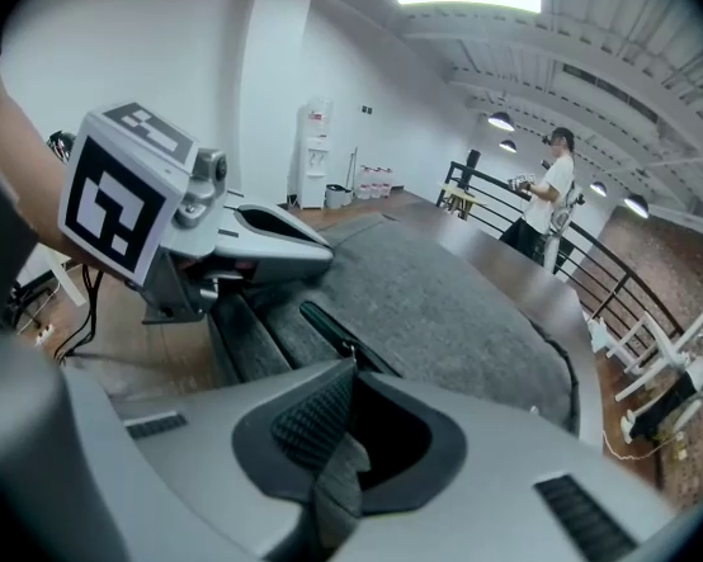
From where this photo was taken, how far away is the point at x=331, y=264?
18.4 cm
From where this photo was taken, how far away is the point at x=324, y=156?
198.2 cm
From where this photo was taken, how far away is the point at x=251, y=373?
11.6 cm
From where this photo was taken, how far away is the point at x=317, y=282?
17.0 cm
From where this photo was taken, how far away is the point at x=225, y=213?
12.5 cm
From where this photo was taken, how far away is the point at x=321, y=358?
12.8 cm
